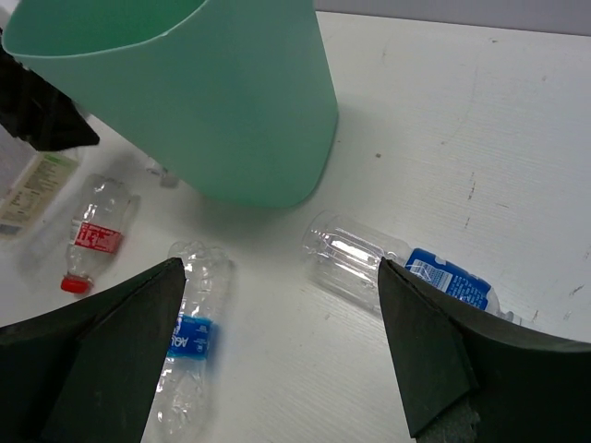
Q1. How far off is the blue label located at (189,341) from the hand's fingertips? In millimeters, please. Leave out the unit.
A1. 251

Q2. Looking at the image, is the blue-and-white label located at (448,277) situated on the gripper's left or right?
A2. right

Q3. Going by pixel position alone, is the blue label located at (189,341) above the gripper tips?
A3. no

